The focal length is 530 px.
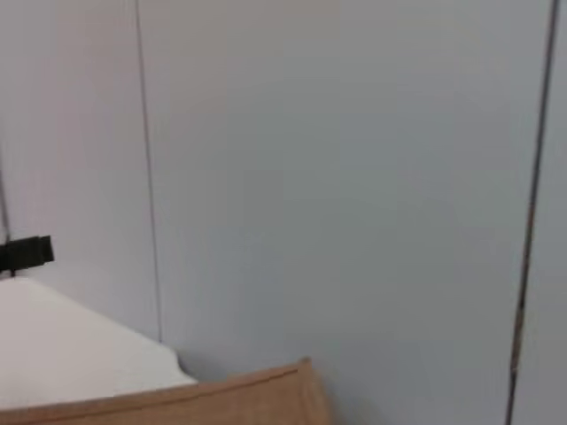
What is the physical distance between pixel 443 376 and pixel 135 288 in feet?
1.234

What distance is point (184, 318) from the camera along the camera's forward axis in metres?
0.579

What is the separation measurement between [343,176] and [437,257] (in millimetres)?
91

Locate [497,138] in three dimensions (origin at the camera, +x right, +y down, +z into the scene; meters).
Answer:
(0.125, -0.045, 0.325)

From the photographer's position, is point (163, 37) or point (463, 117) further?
point (163, 37)

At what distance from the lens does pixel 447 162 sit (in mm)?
348

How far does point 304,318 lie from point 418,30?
25.0 centimetres

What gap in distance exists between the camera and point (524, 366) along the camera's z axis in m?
0.345

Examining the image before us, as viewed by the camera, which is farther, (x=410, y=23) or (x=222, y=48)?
(x=222, y=48)

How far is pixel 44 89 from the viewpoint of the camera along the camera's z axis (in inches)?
25.91

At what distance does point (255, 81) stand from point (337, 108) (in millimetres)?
84

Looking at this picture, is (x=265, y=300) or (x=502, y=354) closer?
(x=502, y=354)

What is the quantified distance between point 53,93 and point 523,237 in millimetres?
553

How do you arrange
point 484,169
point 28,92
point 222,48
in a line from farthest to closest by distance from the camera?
1. point 28,92
2. point 222,48
3. point 484,169

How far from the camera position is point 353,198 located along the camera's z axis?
1.319 ft

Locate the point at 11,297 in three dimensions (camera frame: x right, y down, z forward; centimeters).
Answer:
(-38.6, 11.6, 75.1)

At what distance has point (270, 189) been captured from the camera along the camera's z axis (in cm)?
45.7

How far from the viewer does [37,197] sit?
2.402 feet

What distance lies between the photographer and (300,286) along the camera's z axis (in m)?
0.458

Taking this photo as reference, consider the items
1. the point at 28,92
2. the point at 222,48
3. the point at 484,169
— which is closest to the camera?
the point at 484,169

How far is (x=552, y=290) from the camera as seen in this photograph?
32.4cm

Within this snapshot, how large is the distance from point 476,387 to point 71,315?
52.1cm

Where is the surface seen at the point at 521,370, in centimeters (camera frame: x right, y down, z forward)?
(14.8, 10.1, 34.7)
